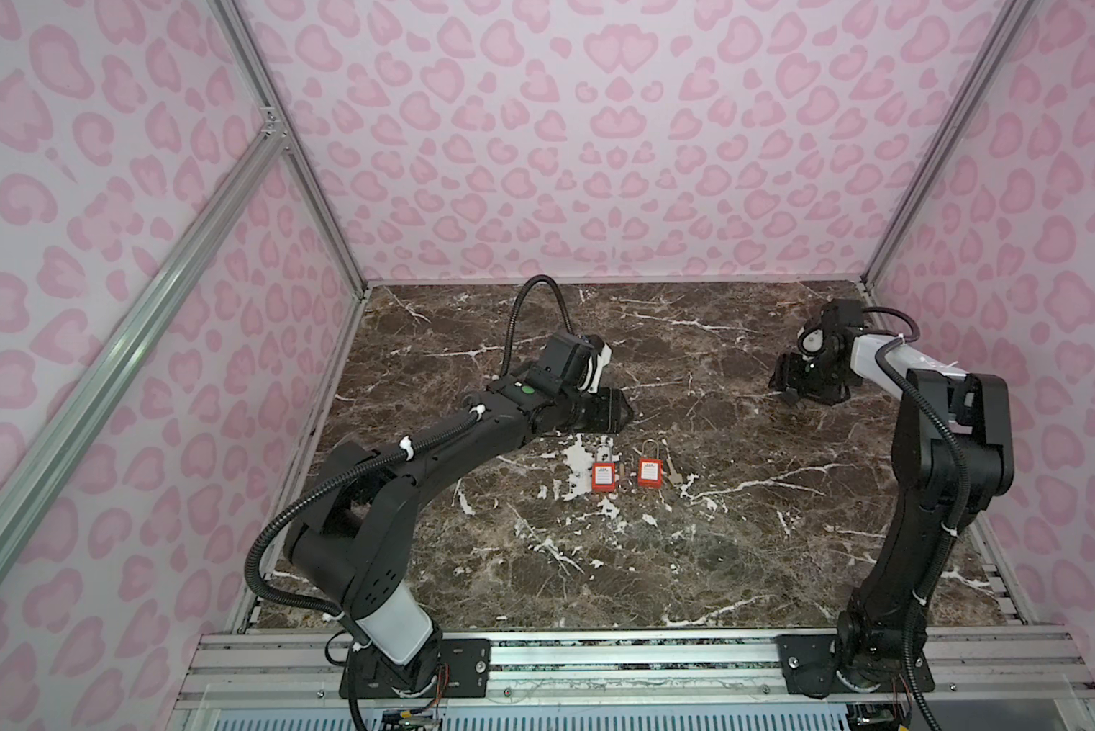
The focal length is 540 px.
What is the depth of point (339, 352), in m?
1.167
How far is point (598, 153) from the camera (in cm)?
103.5
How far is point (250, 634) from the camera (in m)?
0.801
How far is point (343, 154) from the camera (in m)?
1.017
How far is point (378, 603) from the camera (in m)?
0.483
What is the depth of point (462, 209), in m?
1.119
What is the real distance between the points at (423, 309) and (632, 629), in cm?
75.6
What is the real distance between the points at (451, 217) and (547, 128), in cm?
28.9
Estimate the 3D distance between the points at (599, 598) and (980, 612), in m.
0.564
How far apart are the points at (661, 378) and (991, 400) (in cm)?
57.4
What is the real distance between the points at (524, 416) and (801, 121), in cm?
76.2
